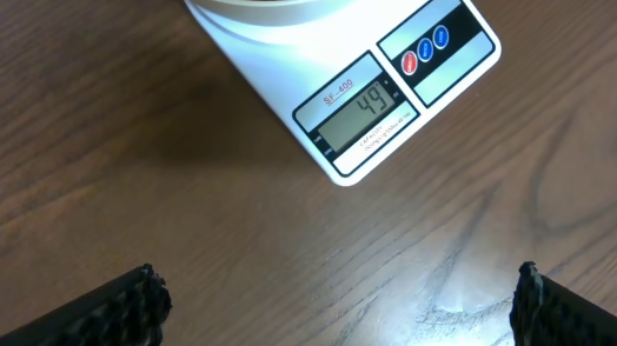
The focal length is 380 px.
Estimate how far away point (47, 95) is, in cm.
25.6
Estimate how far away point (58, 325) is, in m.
0.065
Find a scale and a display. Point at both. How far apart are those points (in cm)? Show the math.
Scale: pixel (357, 72), depth ≈ 25.1 cm
Display: pixel (362, 112), depth ≈ 25.2 cm
Offset in the image plane ≈ 2.6 cm
Depth offset = 25.2 − 25.1 = 0.1 cm
Distance = √(offset in the image plane² + depth offset²) = √(2.6² + 0.1²) = 2.6 cm
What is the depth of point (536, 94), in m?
0.281
